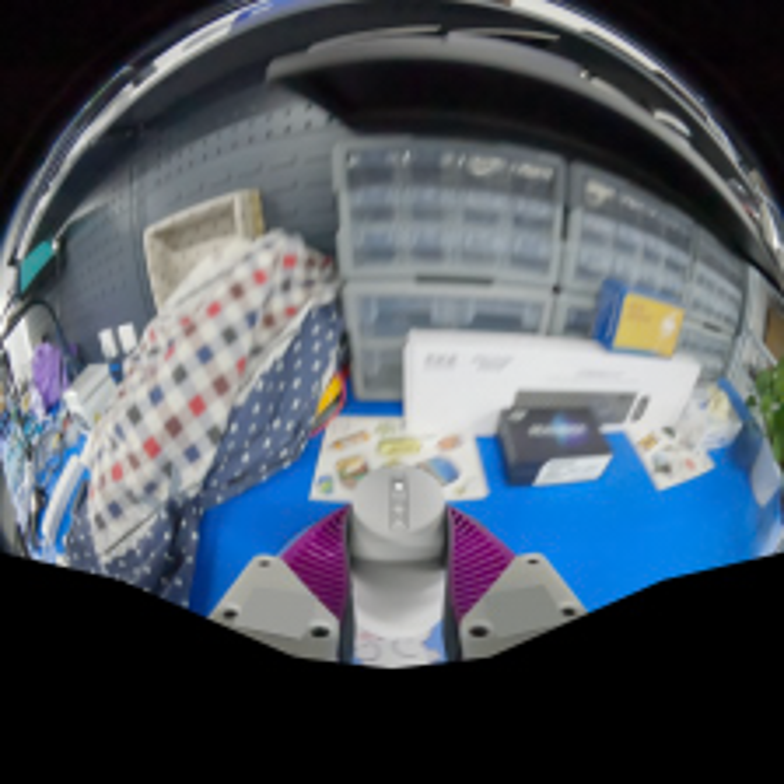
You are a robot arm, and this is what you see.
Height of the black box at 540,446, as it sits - 2.1 in
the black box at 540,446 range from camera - 12.9 in
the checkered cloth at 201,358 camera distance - 11.1 in
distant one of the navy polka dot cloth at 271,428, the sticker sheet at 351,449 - the sticker sheet
